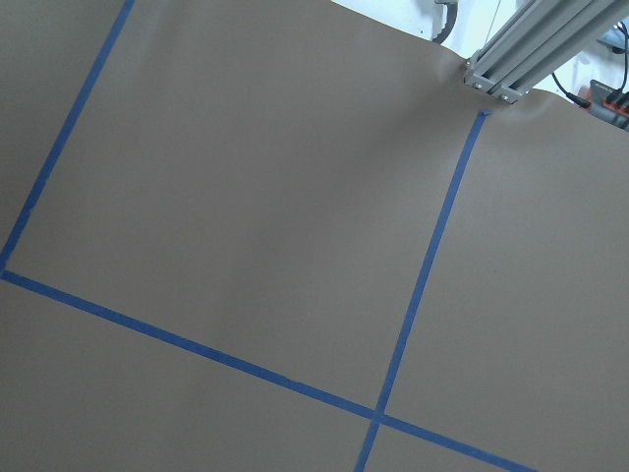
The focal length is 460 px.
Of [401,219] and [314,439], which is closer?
[314,439]

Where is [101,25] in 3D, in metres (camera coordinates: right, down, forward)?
(-0.224, -0.224, 0.479)

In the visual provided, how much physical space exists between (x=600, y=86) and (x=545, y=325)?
35.3 cm

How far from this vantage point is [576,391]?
1.611ft

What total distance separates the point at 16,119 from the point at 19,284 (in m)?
0.166

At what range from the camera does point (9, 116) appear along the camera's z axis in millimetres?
458

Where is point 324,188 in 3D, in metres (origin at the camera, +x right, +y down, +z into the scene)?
(0.010, -0.054, 0.486)

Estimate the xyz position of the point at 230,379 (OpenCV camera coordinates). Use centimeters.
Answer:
(-8.4, 13.9, 45.3)

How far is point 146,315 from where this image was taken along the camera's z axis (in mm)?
451

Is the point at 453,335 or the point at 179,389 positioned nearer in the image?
the point at 179,389

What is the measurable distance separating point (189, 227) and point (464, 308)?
30.1cm

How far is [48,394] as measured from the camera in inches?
17.01

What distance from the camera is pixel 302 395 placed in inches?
18.05

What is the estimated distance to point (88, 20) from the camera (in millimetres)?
478

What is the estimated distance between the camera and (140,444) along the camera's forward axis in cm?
43.6

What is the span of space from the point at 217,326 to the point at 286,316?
0.228ft

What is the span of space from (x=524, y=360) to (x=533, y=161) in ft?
0.721

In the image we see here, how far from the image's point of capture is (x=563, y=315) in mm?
500

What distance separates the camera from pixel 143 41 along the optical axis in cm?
48.2

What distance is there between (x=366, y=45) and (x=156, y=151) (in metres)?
0.255
